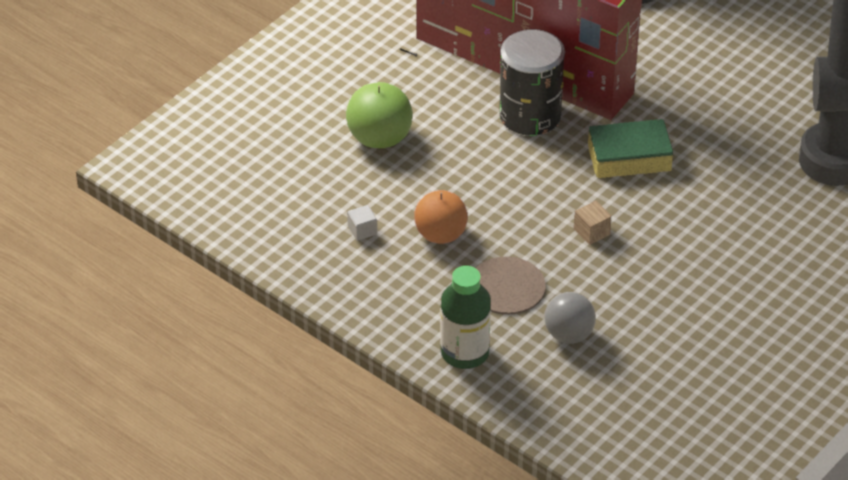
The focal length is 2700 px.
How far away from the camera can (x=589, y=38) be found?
3.15m

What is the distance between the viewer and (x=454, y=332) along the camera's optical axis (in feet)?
9.55

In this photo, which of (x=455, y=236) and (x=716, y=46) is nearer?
(x=455, y=236)

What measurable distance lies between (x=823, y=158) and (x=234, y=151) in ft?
2.26

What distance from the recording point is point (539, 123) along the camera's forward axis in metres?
3.19

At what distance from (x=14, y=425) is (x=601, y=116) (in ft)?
3.61

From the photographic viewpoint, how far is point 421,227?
305.5cm

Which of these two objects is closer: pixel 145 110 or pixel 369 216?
pixel 369 216

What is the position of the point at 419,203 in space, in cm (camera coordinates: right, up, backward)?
(-0.5, 4.1, -306.2)

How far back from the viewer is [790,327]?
2.99 metres

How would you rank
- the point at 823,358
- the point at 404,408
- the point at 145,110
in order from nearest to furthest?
the point at 823,358
the point at 404,408
the point at 145,110

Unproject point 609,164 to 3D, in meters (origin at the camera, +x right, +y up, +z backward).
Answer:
(0.216, 0.088, -3.140)

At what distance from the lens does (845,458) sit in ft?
8.46

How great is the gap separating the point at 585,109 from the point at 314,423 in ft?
2.73

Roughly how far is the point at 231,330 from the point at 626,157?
1.03 m

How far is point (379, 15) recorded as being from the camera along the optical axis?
335.7 centimetres

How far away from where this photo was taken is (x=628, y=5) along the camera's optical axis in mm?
3119
